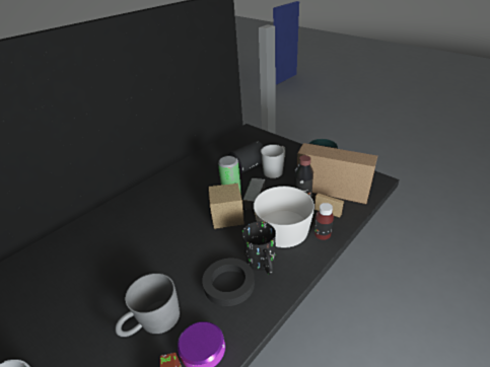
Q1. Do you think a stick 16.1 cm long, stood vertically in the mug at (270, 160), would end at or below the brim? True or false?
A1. False

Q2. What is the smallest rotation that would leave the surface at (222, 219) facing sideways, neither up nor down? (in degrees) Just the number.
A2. 0

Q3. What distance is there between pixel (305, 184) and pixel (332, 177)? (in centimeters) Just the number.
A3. 8.7

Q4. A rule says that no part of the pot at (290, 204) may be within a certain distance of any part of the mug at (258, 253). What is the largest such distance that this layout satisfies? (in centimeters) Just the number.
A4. 0.8

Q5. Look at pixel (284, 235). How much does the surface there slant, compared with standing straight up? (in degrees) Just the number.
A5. 7

